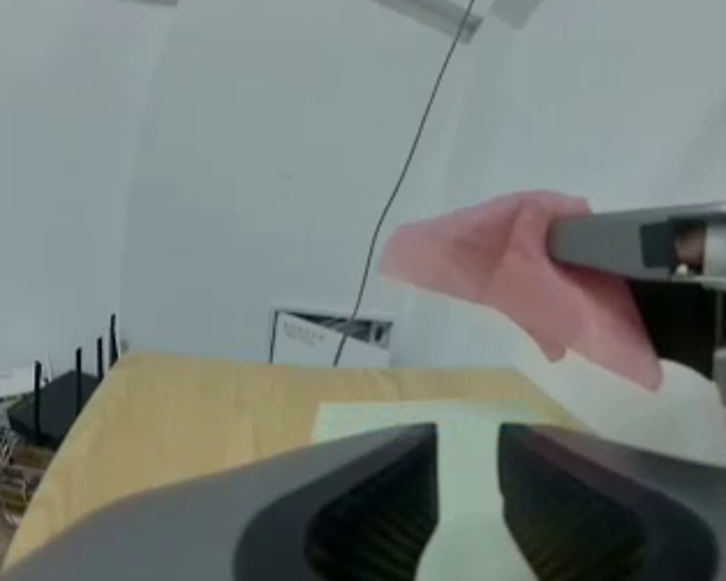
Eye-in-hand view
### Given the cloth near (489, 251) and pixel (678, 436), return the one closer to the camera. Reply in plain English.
Of the cloth near (489, 251) and pixel (678, 436), nearest the camera position is the cloth near (489, 251).

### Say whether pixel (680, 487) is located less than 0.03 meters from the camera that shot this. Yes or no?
no

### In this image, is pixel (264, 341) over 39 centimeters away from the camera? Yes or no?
yes

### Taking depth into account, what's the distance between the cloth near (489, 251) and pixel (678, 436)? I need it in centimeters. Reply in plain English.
A string stretched from the cloth near (489, 251) to pixel (678, 436) would measure 35.9 centimeters.

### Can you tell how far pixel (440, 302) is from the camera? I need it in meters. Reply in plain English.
Looking through the camera, pixel (440, 302) is about 0.862 meters away.

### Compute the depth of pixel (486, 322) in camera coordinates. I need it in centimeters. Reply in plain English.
From the viewpoint of this photo, pixel (486, 322) is 70.5 centimeters away.

